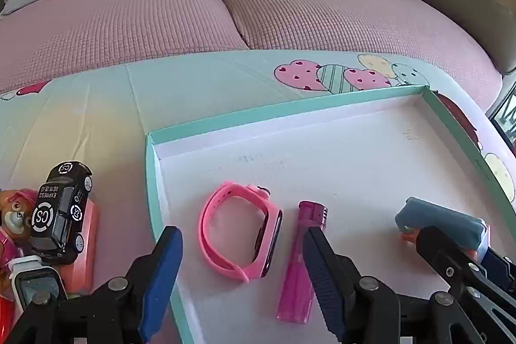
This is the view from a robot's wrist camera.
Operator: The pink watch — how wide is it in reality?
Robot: 4.8 centimetres
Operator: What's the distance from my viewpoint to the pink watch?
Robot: 17.0 centimetres
